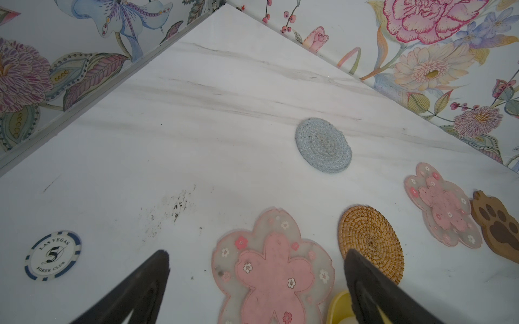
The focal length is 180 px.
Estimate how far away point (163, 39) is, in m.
0.405
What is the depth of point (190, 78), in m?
0.318
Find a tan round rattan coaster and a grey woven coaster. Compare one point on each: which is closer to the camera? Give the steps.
Tan round rattan coaster: pixel (366, 233), depth: about 27.3 cm
Grey woven coaster: pixel (323, 146), depth: about 32.9 cm
Compare the depths: 27.3 < 32.9
Closer: tan round rattan coaster
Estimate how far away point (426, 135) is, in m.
0.432
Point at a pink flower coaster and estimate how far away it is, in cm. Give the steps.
Location: (272, 270)
Edge pixels: (212, 266), (332, 266)
Size in the image = 332 - 212 = 120 px
Actual size: about 15.6 cm
Depth = focal length * actual size / size in the image = 180 * 15.6 / 120 = 23.4 cm
